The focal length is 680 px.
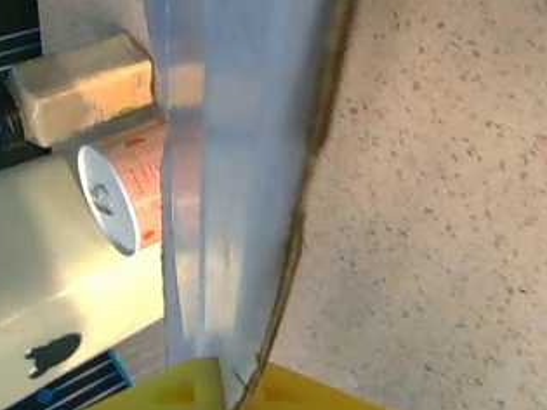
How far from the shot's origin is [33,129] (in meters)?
0.400

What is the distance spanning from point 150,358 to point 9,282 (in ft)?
1.099

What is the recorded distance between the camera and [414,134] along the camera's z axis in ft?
0.880

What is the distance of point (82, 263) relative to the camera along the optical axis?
433mm

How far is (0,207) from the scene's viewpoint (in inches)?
17.39

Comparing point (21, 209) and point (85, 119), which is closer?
point (85, 119)

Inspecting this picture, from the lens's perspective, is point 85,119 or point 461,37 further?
point 85,119

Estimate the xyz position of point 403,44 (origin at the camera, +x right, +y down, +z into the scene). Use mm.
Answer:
(48, -60, 252)

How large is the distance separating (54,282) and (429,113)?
268 mm

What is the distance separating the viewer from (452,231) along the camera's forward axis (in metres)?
0.274

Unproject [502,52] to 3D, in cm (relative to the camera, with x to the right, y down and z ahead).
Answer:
(7.3, -4.9, 22.0)

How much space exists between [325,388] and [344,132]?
0.742 feet

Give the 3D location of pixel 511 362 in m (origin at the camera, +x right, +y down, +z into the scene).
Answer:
(0.092, 0.060, 0.278)

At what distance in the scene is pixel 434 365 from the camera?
31.9cm

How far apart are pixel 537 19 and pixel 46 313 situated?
13.01 inches

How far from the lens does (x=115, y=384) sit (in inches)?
35.28

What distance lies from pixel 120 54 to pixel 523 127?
278mm

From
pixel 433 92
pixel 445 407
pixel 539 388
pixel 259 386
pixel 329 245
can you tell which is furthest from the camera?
pixel 329 245

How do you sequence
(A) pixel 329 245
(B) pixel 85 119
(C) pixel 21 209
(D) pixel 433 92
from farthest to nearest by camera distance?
(C) pixel 21 209
(B) pixel 85 119
(A) pixel 329 245
(D) pixel 433 92

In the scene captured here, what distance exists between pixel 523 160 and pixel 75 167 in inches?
13.05

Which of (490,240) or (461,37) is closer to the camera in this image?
(461,37)

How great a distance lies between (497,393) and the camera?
0.956ft

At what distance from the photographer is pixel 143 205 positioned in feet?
1.278
